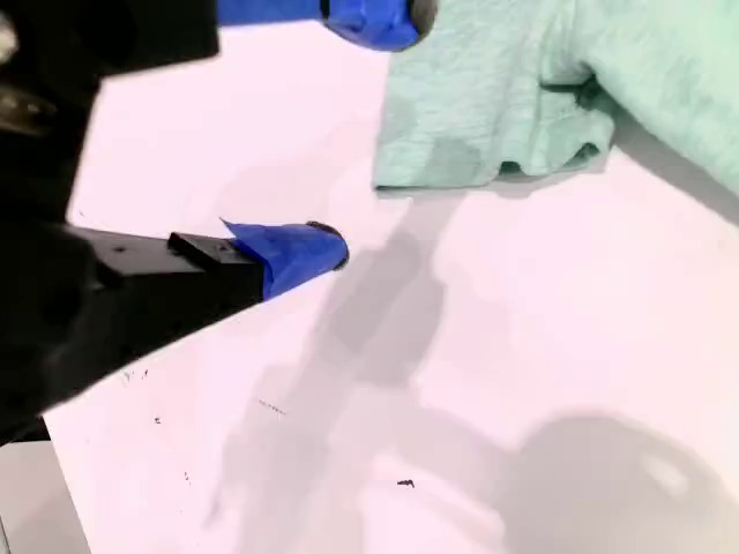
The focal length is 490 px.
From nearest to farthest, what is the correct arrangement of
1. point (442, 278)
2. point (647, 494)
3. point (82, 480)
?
point (647, 494)
point (442, 278)
point (82, 480)

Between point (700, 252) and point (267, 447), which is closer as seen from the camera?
point (700, 252)

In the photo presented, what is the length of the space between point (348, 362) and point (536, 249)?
73mm

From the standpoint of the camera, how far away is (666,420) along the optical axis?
0.339 ft

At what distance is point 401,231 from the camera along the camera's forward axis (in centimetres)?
15.7

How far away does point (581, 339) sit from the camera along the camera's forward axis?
11.7 centimetres

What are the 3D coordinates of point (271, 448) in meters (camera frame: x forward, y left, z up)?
(0.175, 0.043, -0.070)

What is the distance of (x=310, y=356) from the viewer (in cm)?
17.3

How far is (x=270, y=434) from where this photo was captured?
17.7 cm

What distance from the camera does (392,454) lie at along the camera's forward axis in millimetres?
144

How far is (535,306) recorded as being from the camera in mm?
125

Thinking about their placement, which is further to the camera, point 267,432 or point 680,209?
point 267,432

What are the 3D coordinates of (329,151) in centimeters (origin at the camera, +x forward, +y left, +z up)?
(18.6, 2.5, 4.8)

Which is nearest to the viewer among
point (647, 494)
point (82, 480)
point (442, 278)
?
point (647, 494)

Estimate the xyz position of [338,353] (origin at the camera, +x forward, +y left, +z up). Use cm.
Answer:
(16.4, 1.9, -3.2)

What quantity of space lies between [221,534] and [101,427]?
0.332ft

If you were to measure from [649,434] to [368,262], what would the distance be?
94 millimetres

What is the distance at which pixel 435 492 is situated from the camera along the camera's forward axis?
0.133 meters

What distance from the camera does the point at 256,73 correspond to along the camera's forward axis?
0.225 metres

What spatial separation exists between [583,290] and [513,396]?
1.33 inches

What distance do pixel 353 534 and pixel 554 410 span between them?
0.076 m

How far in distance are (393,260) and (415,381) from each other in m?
0.042
